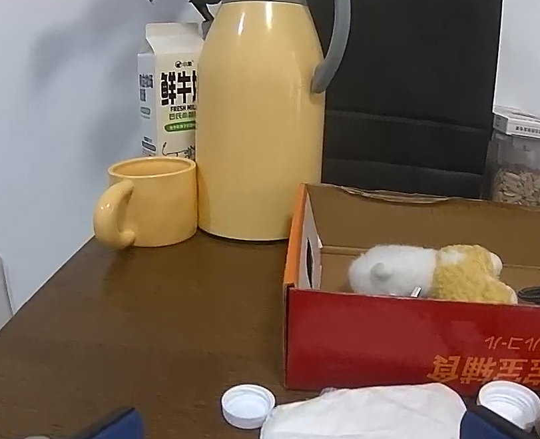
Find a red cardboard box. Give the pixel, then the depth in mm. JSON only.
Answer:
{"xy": [473, 350], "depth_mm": 264}

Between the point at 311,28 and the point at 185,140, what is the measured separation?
0.649 ft

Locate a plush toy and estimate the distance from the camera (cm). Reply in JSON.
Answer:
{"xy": [433, 270], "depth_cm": 35.2}

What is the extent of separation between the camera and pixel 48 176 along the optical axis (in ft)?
2.626

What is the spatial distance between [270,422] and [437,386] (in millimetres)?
98

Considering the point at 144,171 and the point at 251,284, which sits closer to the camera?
the point at 251,284

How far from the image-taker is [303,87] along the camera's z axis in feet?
1.581

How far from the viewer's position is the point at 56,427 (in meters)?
0.250

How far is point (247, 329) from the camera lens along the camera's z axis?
1.176 ft

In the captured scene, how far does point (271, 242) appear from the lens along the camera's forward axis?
1.698 ft

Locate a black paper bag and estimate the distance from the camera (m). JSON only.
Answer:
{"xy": [413, 70], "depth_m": 0.591}

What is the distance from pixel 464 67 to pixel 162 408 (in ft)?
1.728

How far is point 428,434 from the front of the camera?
0.223 metres

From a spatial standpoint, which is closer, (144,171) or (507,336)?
(507,336)

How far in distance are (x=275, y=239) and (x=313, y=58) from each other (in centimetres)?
19.0

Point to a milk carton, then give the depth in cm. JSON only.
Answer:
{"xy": [170, 90], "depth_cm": 56.0}

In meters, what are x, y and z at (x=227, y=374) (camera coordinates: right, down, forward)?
(-0.028, 0.097, 0.306)

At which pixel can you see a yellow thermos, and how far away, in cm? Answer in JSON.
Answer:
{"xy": [263, 110], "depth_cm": 48.0}

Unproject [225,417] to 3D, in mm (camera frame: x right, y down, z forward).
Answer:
(-26, 109, 260)

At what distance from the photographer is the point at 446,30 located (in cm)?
56.7

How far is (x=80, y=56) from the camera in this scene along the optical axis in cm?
73.4

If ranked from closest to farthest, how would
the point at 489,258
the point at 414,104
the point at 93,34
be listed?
the point at 489,258 → the point at 414,104 → the point at 93,34

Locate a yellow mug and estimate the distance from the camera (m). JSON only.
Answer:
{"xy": [146, 203], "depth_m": 0.486}
